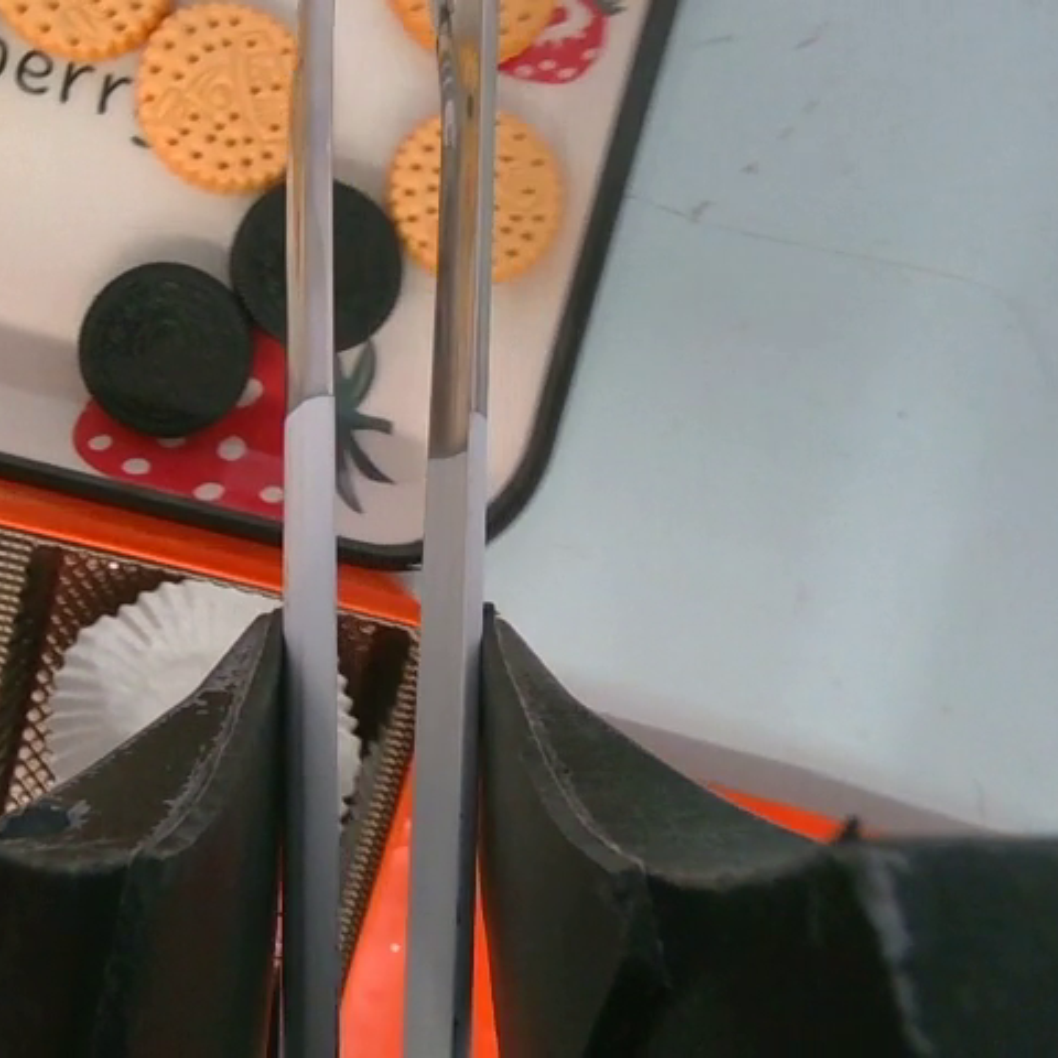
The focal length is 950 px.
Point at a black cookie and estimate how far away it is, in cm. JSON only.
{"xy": [168, 342], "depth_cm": 25.0}
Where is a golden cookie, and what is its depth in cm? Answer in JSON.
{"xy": [219, 49], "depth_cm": 24.4}
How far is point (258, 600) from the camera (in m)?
0.26
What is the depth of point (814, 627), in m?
0.31
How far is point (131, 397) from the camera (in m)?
0.25
